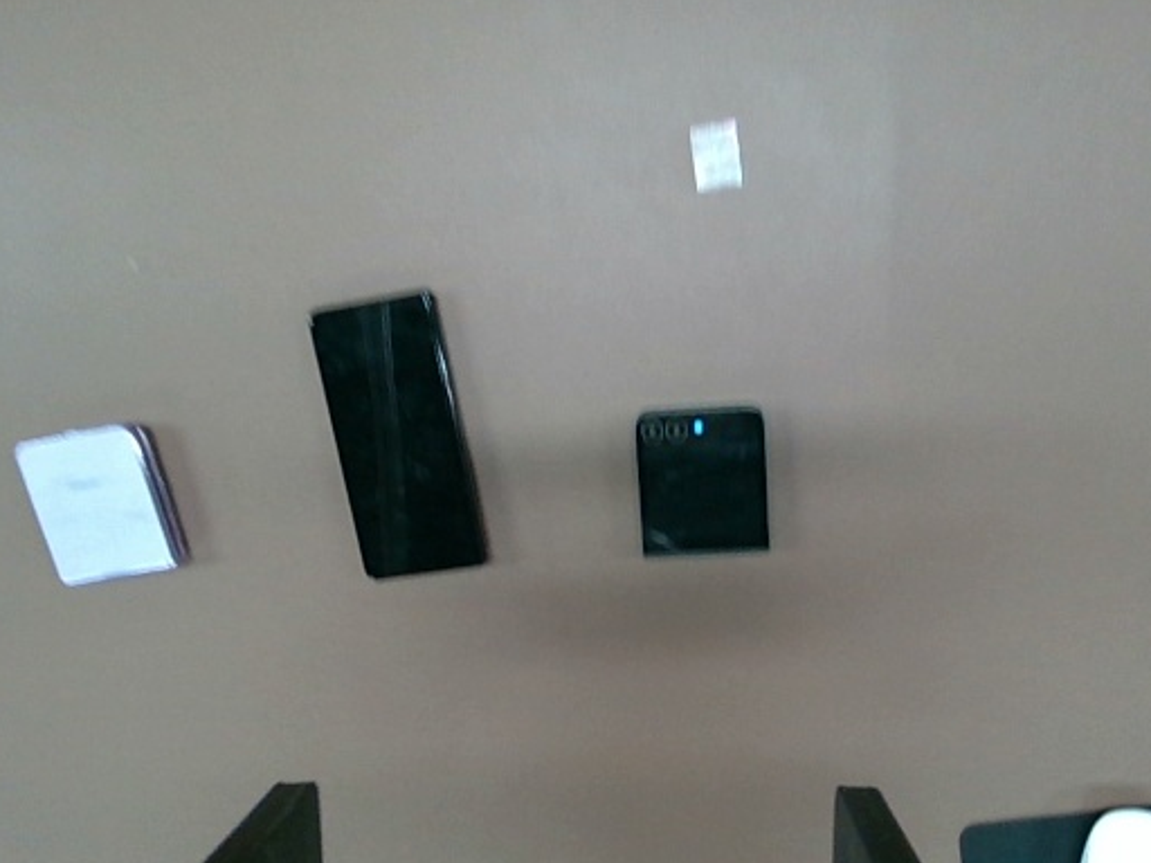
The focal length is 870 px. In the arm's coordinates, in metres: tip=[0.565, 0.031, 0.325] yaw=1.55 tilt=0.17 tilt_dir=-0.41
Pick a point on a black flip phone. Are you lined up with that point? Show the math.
Black flip phone: at (702, 482)
Where the gripper would land: (652, 448)
Error right in the image ≈ 0.026 m
Error up in the image ≈ -0.019 m
Image right, in the arm's axes = (cos(yaw), sin(yaw)) = (cos(1.55), sin(1.55)) = (0.021, 1.000)
Image up, in the arm's axes = (-sin(yaw), cos(yaw)) = (-1.000, 0.021)
Move = error right × image right + error up × image up = 0.026 × (0.021, 1.000) + (-0.019) × (-1.000, 0.021) = (0.020, 0.026) m
Target = tip + move = (0.565, 0.031) + (0.020, 0.026) = (0.585, 0.057) m
Distance to move = √(0.020² + 0.026²) = 0.033 m
Lined up (within 0.02 m)? 0.033 ≥ 0.02, so no
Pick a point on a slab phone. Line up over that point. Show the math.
Slab phone: at (399, 439)
Where the gripper would land: (652, 448)
Error right in the image ≈ -0.142 m
Error up in the image ≈ 0.005 m
Image right, in the arm's axes = (cos(yaw), sin(yaw)) = (cos(1.55), sin(1.55)) = (0.021, 1.000)
Image up, in the arm's axes = (-sin(yaw), cos(yaw)) = (-1.000, 0.021)
Move = error right × image right + error up × image up = -0.142 × (0.021, 1.000) + 0.005 × (-1.000, 0.021) = (-0.008, -0.142) m
Target = tip + move = (0.565, 0.031) + (-0.008, -0.142) = (0.557, -0.111) m
Distance to move = √((-0.008)² + (-0.142)²) = 0.142 m
Lined up before the move (within 0.02 m)? 0.142 ≥ 0.02, so no
